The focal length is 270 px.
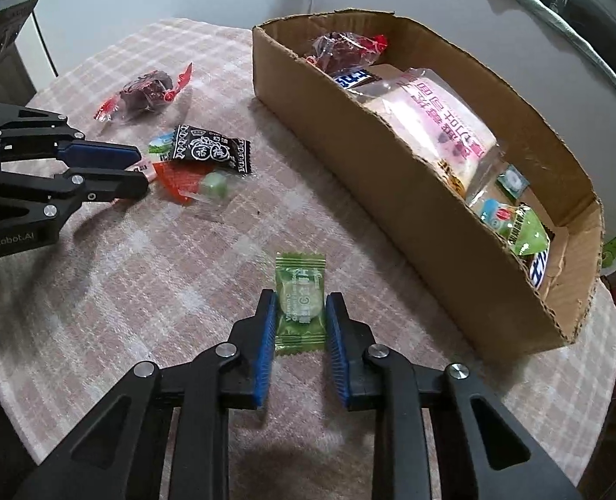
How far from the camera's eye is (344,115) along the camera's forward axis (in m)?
0.112

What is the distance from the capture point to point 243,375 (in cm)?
7.2

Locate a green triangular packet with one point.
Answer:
[531,233]

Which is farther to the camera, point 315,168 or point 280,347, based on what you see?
point 315,168

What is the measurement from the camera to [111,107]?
155mm

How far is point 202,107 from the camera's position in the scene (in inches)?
6.96

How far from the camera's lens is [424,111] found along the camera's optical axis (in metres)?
0.136

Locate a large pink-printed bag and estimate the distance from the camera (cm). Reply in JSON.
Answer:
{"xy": [437, 126], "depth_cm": 13.8}

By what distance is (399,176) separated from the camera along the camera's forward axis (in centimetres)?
10.7

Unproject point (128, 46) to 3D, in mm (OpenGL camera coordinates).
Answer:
(-244, 273, -224)

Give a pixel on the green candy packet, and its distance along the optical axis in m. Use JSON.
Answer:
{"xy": [300, 305], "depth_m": 0.121}

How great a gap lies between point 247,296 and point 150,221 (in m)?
0.073

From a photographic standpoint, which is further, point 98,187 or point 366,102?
point 366,102

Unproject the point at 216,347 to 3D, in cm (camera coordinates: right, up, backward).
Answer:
(-2.8, -3.1, -7.7)

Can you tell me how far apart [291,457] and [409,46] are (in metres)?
0.330

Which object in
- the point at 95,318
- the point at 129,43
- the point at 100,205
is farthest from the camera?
the point at 129,43

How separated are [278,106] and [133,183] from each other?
10.7cm

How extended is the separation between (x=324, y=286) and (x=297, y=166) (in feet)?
0.252

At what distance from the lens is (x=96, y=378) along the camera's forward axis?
0.095 metres

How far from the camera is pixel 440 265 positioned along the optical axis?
4.62 inches
